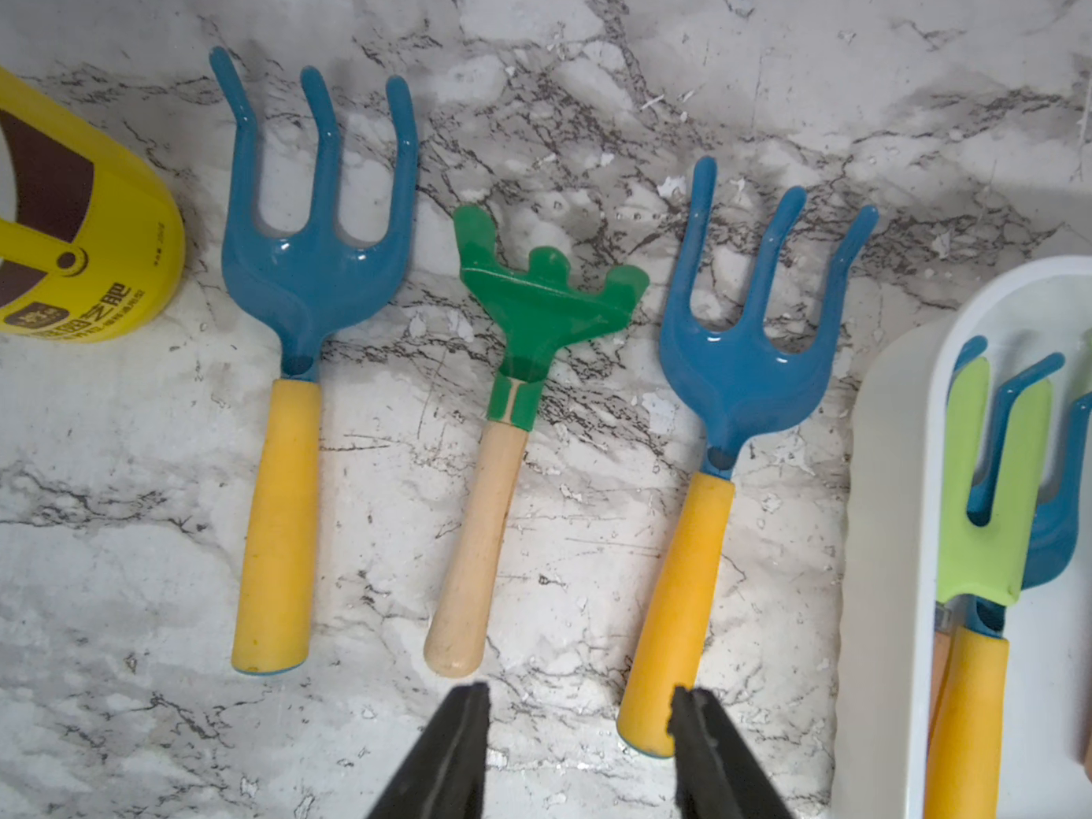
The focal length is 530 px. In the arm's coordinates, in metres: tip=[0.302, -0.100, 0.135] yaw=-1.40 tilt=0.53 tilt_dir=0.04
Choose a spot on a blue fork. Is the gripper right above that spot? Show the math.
Blue fork: pixel (311, 283)
Going straight down, the gripper lands at: (552, 558)
Error right in the picture ≈ -0.096 m
Error up in the picture ≈ 0.104 m
Picture right, in the arm's axes = (cos(yaw), sin(yaw)) = (cos(-1.40), sin(-1.40)) = (0.170, -0.985)
Picture up, in the arm's axes = (-sin(yaw), cos(yaw)) = (0.985, 0.170)
Move = error right × picture right + error up × picture up = -0.096 × (0.170, -0.985) + 0.104 × (0.985, 0.170) = (0.086, 0.112) m
Goal = tip + move = (0.302, -0.100) + (0.086, 0.112) = (0.388, 0.012) m
Length of the move = √(0.086² + 0.112²) = 0.141 m
Lined up (within 0.02 m)? 0.141 ≥ 0.02, so no
